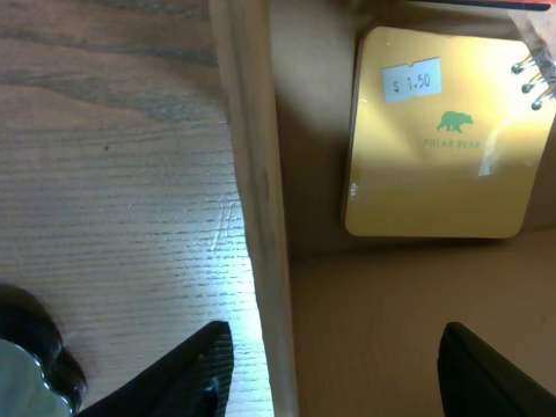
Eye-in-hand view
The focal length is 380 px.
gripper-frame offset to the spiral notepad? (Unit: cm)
4.8 cm right, then 4.2 cm up, then 7.7 cm forward
